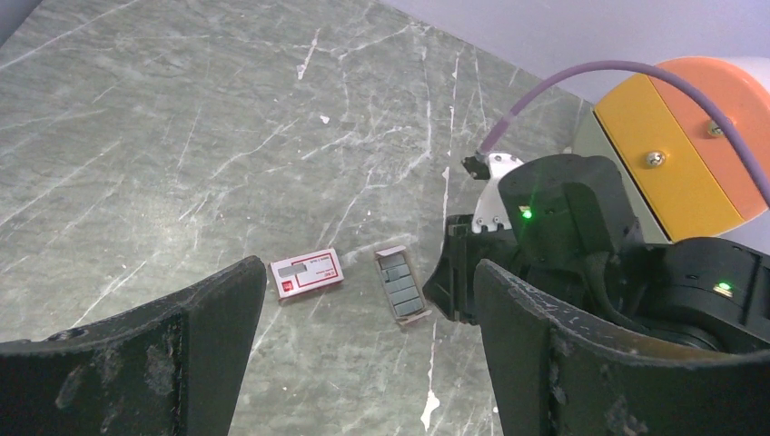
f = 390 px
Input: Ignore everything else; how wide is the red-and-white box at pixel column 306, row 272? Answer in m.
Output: 0.036 m
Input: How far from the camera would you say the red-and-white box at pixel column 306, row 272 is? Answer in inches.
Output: 15.6 in
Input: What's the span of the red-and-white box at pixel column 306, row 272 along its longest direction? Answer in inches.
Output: 2.6 in
